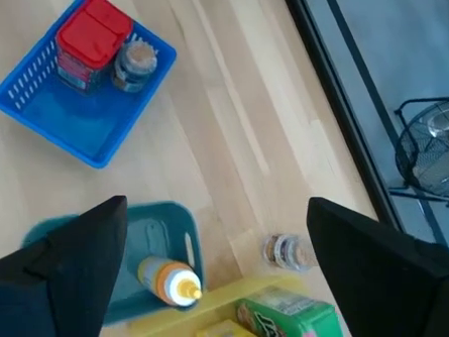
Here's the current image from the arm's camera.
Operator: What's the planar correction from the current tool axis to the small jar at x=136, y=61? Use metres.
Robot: left: 0.065; up: 0.030
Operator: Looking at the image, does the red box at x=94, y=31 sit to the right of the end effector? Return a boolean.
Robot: False
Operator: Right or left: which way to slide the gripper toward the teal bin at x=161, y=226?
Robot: left
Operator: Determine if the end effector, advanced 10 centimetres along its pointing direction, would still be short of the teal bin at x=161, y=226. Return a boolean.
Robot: True
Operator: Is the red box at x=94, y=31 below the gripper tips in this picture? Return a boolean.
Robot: False
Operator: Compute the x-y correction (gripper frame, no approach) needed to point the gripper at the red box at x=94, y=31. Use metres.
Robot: left: 0.097; up: 0.057
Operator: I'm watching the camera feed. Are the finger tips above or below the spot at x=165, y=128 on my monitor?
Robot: Below
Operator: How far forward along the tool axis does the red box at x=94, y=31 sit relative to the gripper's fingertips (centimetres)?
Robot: 21.8
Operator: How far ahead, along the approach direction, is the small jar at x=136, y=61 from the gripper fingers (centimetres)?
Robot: 24.5
